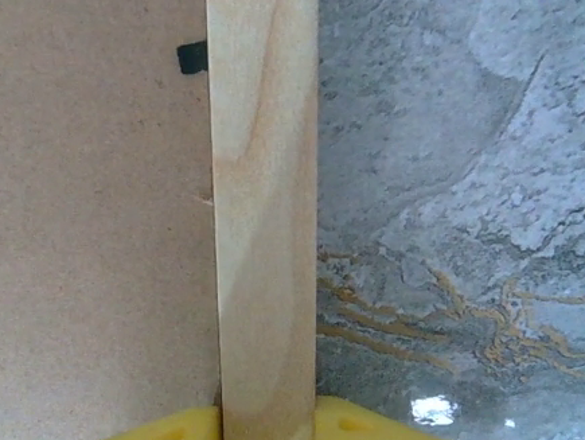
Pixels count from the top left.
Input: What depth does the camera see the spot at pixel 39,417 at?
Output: About 4 inches
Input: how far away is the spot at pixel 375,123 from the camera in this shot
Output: About 4 inches
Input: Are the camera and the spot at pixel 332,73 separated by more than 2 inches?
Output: Yep
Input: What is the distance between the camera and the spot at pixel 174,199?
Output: About 4 inches
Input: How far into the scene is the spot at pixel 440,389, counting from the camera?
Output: About 4 inches
